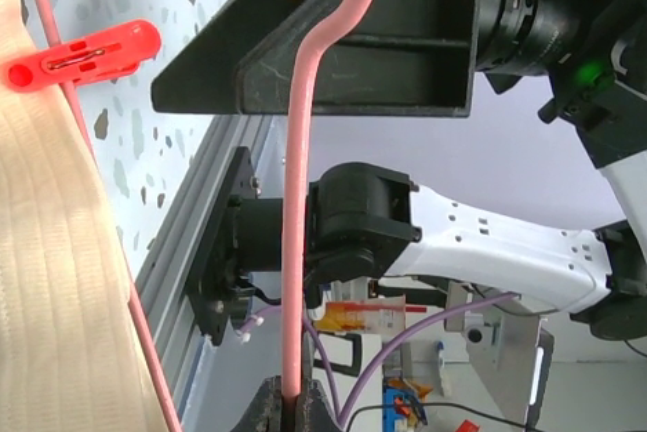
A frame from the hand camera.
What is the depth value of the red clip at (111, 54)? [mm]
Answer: 169 mm.
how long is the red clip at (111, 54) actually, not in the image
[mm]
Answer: It's 48 mm long.
